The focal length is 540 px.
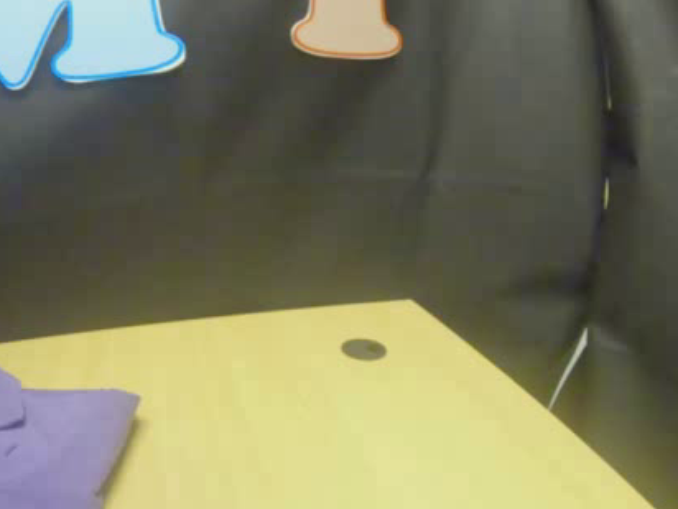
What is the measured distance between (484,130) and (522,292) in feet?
0.883

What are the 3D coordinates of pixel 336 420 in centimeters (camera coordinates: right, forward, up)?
(0.0, 47.2, -17.5)

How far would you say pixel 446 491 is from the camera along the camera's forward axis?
0.381 m

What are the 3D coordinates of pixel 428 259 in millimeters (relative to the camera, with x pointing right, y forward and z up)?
(132, 775, -4)

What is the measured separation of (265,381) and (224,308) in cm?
19.2

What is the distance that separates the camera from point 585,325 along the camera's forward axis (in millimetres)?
754

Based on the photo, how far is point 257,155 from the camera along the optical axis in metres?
0.650

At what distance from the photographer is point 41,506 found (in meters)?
0.285

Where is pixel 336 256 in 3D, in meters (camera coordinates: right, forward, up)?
(-0.003, 0.737, -0.002)

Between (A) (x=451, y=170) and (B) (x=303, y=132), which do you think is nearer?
(B) (x=303, y=132)

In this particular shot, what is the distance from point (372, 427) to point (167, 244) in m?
0.362

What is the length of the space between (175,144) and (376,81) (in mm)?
275

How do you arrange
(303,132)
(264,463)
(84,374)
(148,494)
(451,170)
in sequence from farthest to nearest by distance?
(451,170), (303,132), (84,374), (264,463), (148,494)

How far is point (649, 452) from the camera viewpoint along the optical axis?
622 mm

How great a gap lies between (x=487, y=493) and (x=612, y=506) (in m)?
0.121

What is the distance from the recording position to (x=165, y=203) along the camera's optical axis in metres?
0.623

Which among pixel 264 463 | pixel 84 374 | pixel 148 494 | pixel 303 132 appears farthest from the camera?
pixel 303 132

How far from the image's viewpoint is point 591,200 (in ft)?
2.357

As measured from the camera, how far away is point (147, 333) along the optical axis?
63.5 centimetres

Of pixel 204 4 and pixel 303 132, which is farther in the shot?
pixel 303 132

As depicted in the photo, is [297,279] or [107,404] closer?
[107,404]

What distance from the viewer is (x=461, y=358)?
62.4 centimetres

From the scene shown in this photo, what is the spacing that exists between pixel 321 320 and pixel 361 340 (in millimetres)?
76
